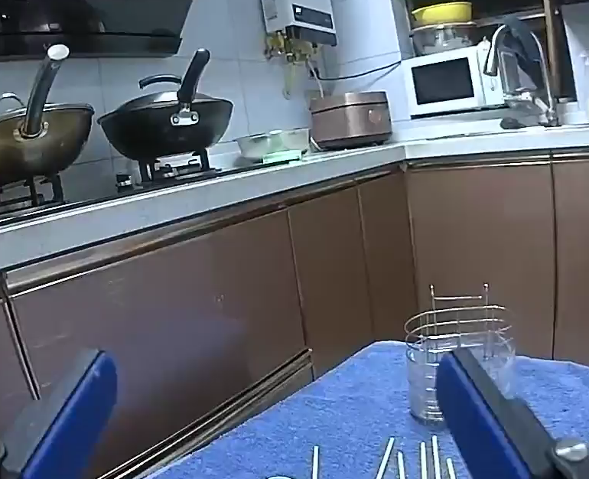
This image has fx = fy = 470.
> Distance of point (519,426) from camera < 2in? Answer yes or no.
no
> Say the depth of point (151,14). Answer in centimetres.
Its depth is about 110.6cm.
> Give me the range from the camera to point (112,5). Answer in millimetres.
Close to 993mm.
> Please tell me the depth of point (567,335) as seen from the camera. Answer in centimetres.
117.9cm.
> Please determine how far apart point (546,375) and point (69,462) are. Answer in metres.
I'd say 0.696m.
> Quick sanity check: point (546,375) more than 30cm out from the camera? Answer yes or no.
yes
